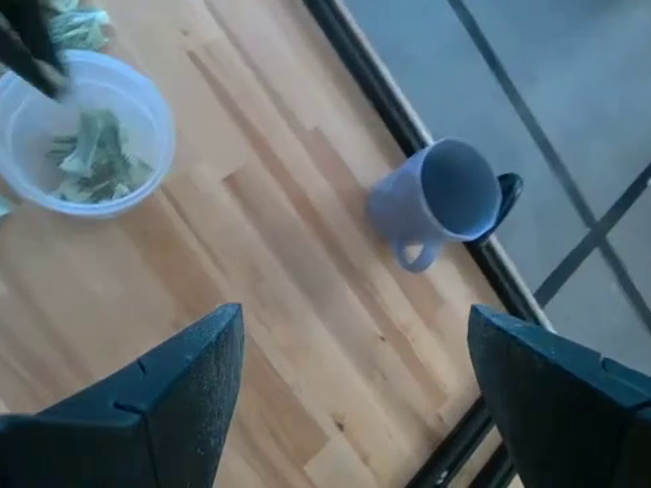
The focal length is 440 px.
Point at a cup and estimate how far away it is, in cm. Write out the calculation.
Location: (456, 208)
Edges: (385, 237), (490, 168)
Apparent span = √((490 − 385)² + (237 − 168)²) = 126 px
True span ≈ 11.2 cm
Distance from the camera = focal length × true span ÷ apparent span = 440 × 11.2 ÷ 126 = 39.1 cm
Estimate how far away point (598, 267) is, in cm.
181.3
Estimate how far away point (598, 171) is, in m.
1.918
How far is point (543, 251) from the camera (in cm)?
169.9
